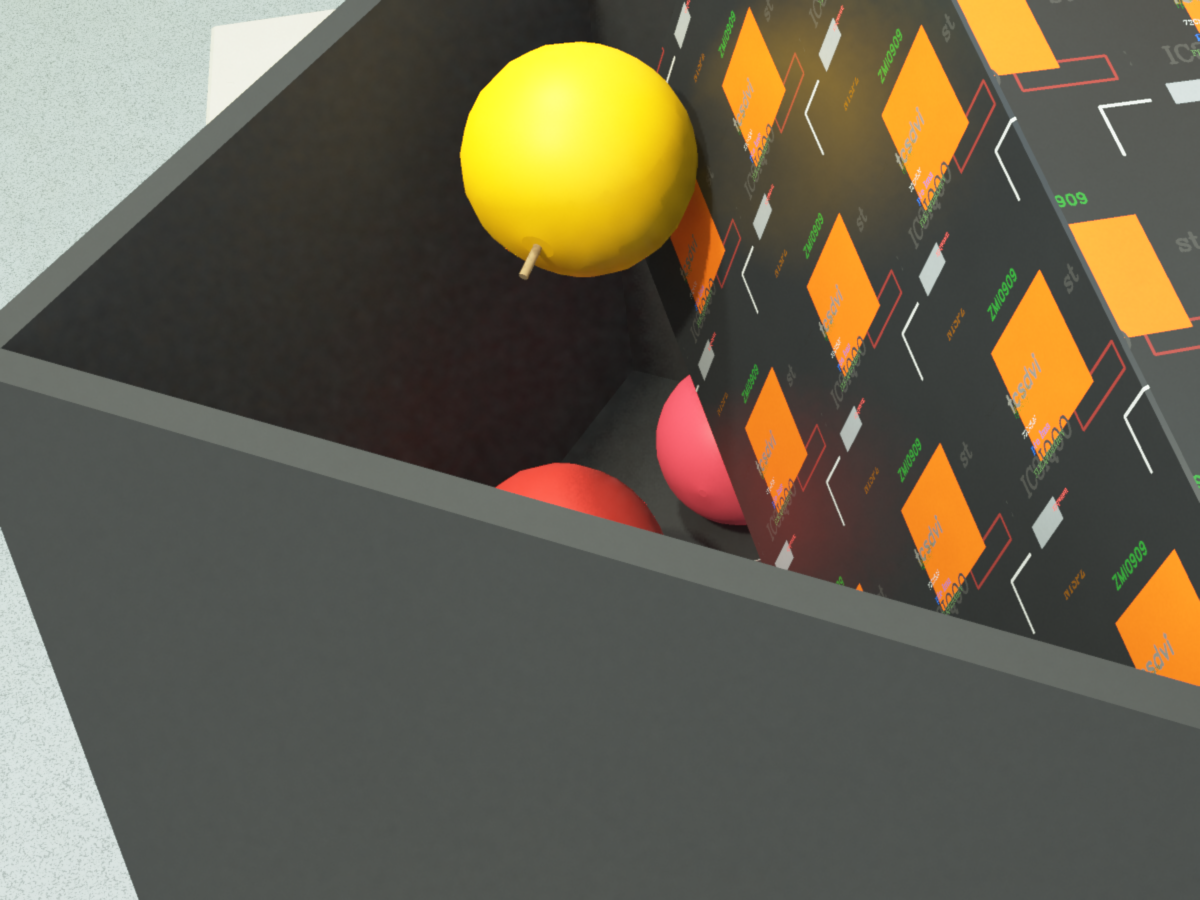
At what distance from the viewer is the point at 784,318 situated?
60.5cm

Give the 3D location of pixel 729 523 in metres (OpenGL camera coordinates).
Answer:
(0.044, -0.025, -0.776)

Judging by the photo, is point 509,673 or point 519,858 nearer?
point 509,673

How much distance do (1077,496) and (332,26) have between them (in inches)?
10.75

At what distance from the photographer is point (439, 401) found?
0.736m

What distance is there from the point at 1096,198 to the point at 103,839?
1.480 metres

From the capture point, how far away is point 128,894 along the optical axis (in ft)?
5.812

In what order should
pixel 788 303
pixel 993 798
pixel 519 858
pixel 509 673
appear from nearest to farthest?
1. pixel 993 798
2. pixel 509 673
3. pixel 519 858
4. pixel 788 303

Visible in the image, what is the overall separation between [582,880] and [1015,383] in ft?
0.520

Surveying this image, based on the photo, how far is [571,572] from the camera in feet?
1.558

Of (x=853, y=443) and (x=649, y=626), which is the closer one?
(x=649, y=626)

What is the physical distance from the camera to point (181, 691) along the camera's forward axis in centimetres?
58.2

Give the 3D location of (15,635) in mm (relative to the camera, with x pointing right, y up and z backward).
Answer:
(-510, -162, -2008)

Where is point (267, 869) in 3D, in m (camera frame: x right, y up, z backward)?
(-0.089, -0.113, -0.619)

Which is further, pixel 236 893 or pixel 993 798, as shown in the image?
pixel 236 893

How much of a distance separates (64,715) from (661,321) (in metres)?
1.216

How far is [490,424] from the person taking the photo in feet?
2.530

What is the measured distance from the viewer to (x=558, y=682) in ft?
1.644

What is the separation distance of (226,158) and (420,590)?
0.158m

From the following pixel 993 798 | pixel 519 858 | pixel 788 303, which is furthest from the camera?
pixel 788 303

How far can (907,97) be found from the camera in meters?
0.518

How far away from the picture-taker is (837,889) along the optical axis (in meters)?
0.499

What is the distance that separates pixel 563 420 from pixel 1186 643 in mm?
398
